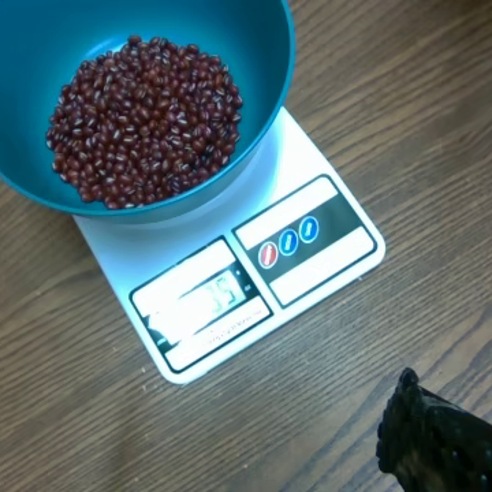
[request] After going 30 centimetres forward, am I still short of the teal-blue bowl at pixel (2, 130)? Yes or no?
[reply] No.
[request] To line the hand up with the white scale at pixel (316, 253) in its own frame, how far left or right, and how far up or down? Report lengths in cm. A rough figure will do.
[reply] You'd move 8 centimetres to the right and 5 centimetres down.
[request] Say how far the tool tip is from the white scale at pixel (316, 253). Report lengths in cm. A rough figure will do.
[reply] I estimate 19 centimetres.
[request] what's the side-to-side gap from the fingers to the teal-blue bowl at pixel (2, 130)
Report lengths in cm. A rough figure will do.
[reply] Estimate: 10 centimetres to the left.
